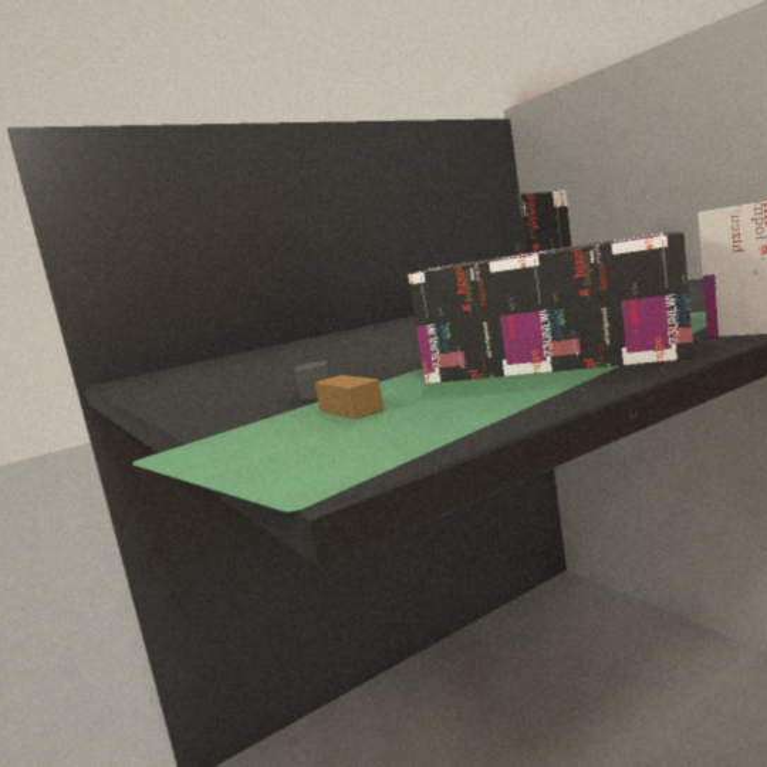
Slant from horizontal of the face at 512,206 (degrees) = 89°
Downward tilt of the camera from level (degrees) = 10°
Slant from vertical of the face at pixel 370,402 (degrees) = 0°
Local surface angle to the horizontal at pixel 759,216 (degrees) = 90°
